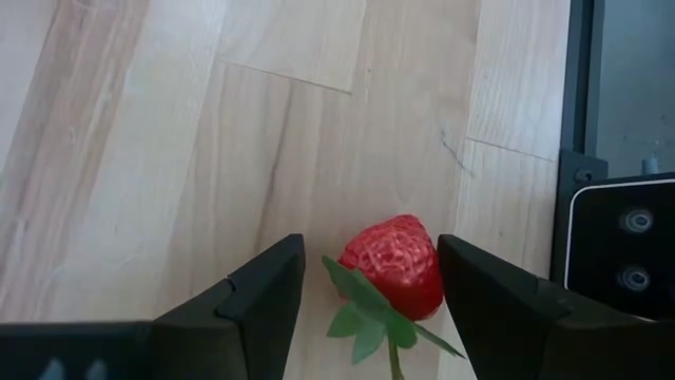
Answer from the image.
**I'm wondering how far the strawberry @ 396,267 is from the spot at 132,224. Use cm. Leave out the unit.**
7.8

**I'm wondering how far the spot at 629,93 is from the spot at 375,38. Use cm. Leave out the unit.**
12.3

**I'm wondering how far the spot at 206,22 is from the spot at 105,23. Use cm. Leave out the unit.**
3.0

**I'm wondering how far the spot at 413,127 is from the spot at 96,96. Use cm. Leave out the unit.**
10.4

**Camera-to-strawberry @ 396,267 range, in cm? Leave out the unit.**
9.5

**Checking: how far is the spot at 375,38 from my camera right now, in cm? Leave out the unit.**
12.7

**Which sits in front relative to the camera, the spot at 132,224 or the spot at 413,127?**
spot at 132,224

